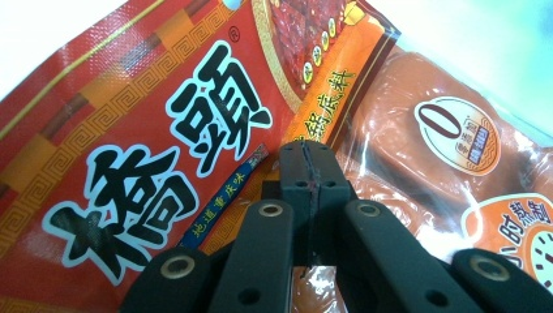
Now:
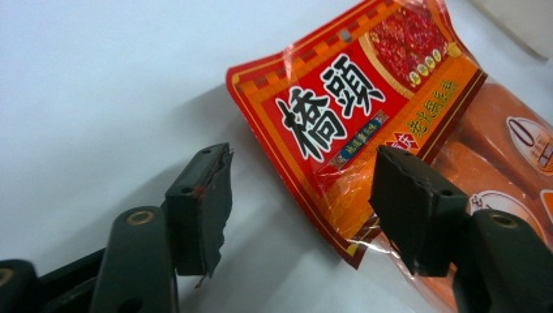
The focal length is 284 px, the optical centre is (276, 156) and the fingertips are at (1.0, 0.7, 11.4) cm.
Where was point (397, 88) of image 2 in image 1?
[287, 96]
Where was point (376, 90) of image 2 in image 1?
[263, 110]
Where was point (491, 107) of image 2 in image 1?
[393, 96]
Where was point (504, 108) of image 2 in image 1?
[413, 92]
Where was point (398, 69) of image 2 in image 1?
[294, 60]
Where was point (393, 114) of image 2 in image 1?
[274, 146]
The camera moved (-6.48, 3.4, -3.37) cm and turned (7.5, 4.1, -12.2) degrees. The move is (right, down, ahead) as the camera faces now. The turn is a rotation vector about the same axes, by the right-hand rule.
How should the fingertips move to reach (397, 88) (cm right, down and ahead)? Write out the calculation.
In image 1: (287, 96)
Lens distortion: small
With the camera's turn undone = (287, 96) rotated by (-7.5, -4.1, 12.2) degrees = (275, 135)
Shift in x = 275 - 397 = -122 px
Pixels from centre = 275 - 276 = -1 px
Depth = (focal length × move right - pixels from centre × move ahead) / shift = (284 × (-6.48) - (-1) × (-3.37)) / (-122) = (-1840.32 - 3.37) / (-122) = -1843.69 / (-122) = 15.1 cm
Right of the camera = (x - centre x) × depth / focal length = (397 - 276) × 15.1 / 284 = 6.4 cm
Down from the camera = (y - centre y) × depth / focal length = (88 - 156) × 15.1 / 284 = -3.6 cm
From the fingertips = (right, down, depth) - fingertips = (6.4, -3.6, 15.1) - (1.0, 0.7, 11.4) = (5.4, -4.3, 3.7) cm
Between the fingers? no
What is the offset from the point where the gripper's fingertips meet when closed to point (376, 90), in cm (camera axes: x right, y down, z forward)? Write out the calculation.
In image 1: (263, 110)
Lens distortion: small
With the camera's turn undone = (263, 110) rotated by (-7.5, -4.1, 12.2) degrees = (249, 143)
Shift in x = 249 - 376 = -127 px
Pixels from centre = 249 - 276 = -27 px
Depth = (focal length × move right - pixels from centre × move ahead) / shift = (284 × (-6.48) - (-27) × (-3.37)) / (-127) = (-1840.32 - 90.99) / (-127) = -1931.31 / (-127) = 15.2 cm
Right of the camera = (x - centre x) × depth / focal length = (376 - 276) × 15.2 / 284 = 5.4 cm
Down from the camera = (y - centre y) × depth / focal length = (90 - 156) × 15.2 / 284 = -3.5 cm
From the fingertips = (right, down, depth) - fingertips = (5.4, -3.5, 15.2) - (1.0, 0.7, 11.4) = (4.4, -4.2, 3.8) cm
Between the fingers? no
